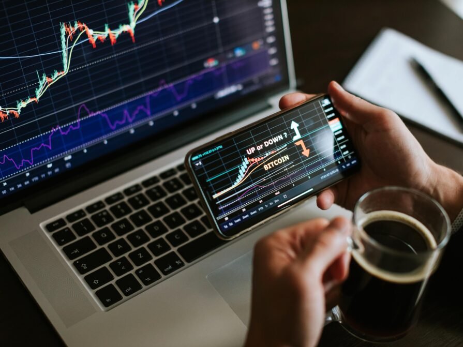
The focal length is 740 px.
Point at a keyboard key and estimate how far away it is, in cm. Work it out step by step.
Pixel: (200, 246)
Endpoints: (180, 255), (225, 240)
Apparent size = √((225 - 180)² + (255 - 240)²) = 47 px
True size ≈ 4.5 cm
Depth = focal length × true size / apparent size = 740 × 4.5 / 47 = 70.9 cm
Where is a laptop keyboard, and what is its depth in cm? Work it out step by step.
Pixel: (134, 236)
Endpoints: (68, 261), (203, 211)
Apparent size = √((203 - 68)² + (261 - 211)²) = 144 px
True size ≈ 13.8 cm
Depth = focal length × true size / apparent size = 740 × 13.8 / 144 = 70.9 cm
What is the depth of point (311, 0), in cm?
102.1
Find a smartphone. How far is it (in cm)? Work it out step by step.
Pixel: (271, 166)
Endpoints: (201, 200), (344, 129)
Apparent size = √((344 - 201)² + (200 - 129)²) = 160 px
True size ≈ 15.2 cm
Depth = focal length × true size / apparent size = 740 × 15.2 / 160 = 70.3 cm
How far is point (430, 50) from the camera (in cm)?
93.8
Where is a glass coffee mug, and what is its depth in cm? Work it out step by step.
Pixel: (391, 262)
Endpoints: (367, 339), (413, 190)
Apparent size = √((413 - 367)² + (339 - 190)²) = 156 px
True size ≈ 13.0 cm
Depth = focal length × true size / apparent size = 740 × 13.0 / 156 = 61.7 cm
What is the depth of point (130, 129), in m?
0.760
